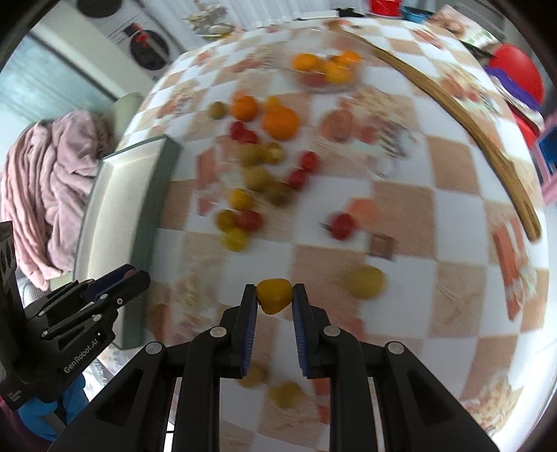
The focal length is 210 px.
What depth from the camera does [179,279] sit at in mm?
218

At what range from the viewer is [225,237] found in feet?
0.626

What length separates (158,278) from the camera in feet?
0.751

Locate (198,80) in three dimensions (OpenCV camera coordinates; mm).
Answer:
(-152, -320, 328)

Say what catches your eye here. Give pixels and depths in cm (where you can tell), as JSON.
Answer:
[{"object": "yellow cherry tomato", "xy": [274, 296], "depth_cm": 10.7}, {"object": "pink blanket", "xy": [45, 181]}, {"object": "long wooden stick", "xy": [470, 132]}, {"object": "lone red tomato", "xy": [343, 226], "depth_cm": 15.8}]

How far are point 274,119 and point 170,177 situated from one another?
15.6 cm

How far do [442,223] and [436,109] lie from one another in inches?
5.89

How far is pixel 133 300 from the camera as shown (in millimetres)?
210

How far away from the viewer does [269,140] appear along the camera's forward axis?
0.223 metres

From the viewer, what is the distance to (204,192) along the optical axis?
0.235 metres

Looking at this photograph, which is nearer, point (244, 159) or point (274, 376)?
point (274, 376)

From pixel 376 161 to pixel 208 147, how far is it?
0.202 m

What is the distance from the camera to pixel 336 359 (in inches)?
2.41

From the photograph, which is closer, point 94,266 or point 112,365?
point 112,365

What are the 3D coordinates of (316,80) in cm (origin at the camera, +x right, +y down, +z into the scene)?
(5.1, -18.3, 19.6)

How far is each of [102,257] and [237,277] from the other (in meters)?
0.275

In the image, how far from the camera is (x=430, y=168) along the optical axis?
15.8 centimetres

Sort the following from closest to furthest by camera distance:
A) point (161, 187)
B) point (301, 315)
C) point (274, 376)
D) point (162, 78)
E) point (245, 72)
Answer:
1. point (301, 315)
2. point (274, 376)
3. point (161, 187)
4. point (245, 72)
5. point (162, 78)
